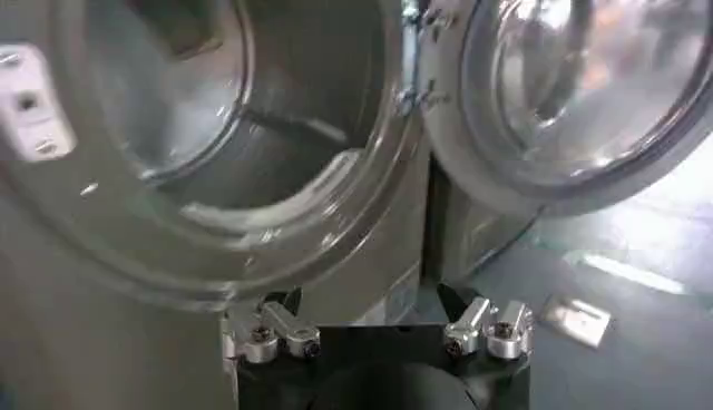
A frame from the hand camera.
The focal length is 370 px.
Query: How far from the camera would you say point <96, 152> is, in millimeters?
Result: That's 332 mm.
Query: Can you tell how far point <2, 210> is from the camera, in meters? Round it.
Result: The camera is 0.29 m from point <2, 210>.
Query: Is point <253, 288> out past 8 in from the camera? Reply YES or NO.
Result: YES
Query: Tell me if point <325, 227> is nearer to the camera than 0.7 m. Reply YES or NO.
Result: YES
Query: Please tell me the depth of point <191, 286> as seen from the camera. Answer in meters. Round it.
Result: I'd estimate 0.42 m.
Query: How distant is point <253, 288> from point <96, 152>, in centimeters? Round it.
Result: Estimated: 24 cm.
